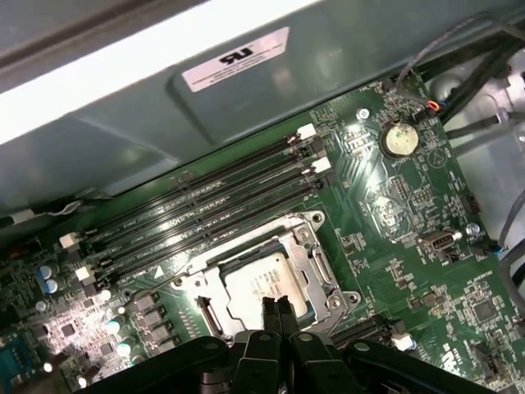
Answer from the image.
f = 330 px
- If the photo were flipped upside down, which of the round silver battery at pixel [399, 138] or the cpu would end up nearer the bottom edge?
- The round silver battery.
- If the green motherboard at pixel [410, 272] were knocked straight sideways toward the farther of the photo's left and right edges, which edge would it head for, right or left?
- Left.
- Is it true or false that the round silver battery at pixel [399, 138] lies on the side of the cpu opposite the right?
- False.
